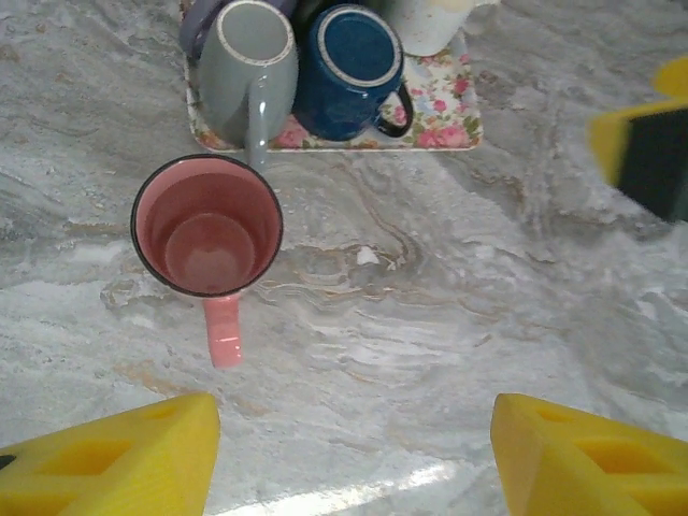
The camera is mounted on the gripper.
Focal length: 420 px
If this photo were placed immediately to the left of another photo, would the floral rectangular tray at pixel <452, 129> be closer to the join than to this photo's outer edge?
yes
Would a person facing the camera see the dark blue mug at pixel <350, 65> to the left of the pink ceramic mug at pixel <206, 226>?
yes
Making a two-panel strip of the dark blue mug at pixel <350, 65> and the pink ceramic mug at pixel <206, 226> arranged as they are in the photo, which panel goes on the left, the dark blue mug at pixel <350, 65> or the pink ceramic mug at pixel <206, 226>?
the pink ceramic mug
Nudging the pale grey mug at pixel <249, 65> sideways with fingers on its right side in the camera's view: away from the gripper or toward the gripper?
away from the gripper
